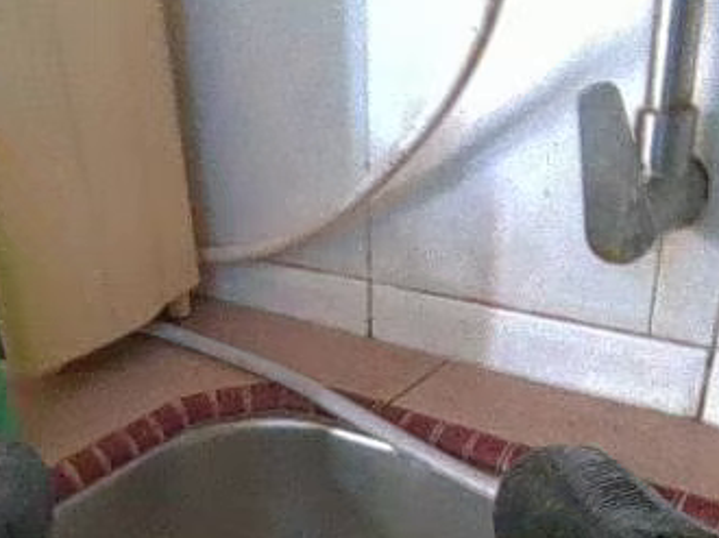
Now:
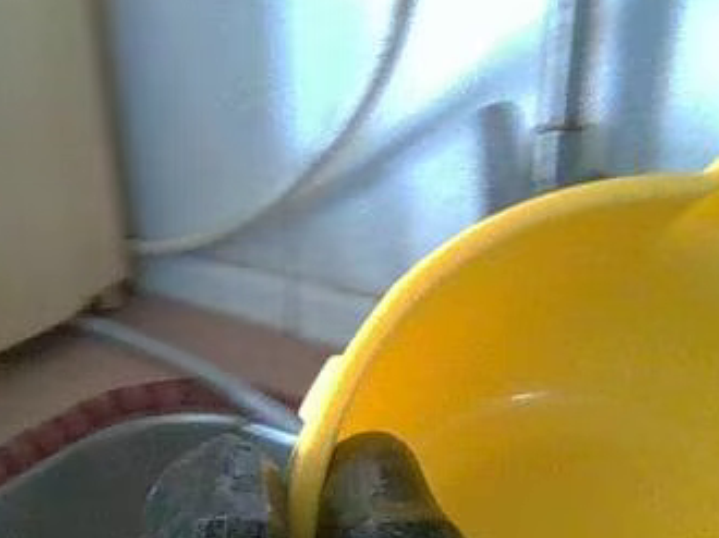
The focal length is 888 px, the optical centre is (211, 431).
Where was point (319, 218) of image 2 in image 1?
[399, 218]
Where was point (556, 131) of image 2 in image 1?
[661, 111]
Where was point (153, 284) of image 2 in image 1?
[222, 291]
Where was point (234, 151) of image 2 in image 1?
[310, 153]
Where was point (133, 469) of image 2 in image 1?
[211, 476]
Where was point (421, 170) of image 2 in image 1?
[509, 164]
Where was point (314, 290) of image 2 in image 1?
[394, 293]
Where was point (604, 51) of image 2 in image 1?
[710, 29]
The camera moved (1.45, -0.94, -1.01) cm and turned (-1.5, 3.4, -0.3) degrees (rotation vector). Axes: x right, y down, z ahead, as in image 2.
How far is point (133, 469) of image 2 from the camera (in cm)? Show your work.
In image 1: (211, 476)
Lens distortion: small
Without the rotation = (211, 476) rotated by (1.5, -3.4, 0.3) degrees = (158, 453)
Parallax in x = 158 - 133 = 25 px
Pixels from centre = 158 - 211 = -53 px
Depth = (focal length * move right - pixels from centre * move ahead) / parallax = (888 * 1.45 - (-53) * (-1.01)) / 25 = (1287.6 - 53.53) / 25 = 1234.07 / 25 = 49.4 cm
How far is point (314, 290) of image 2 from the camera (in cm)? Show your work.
In image 1: (394, 293)
Lens distortion: small
Without the rotation = (394, 293) rotated by (1.5, -3.4, 0.3) degrees = (341, 271)
Parallax in x = 341 - 314 = 27 px
Pixels from centre = 341 - 211 = 130 px
Depth = (focal length * move right - pixels from centre * move ahead) / parallax = (888 * 1.45 - 130 * (-1.01)) / 27 = (1287.6 - (-131.3)) / 27 = 1418.9 / 27 = 52.6 cm
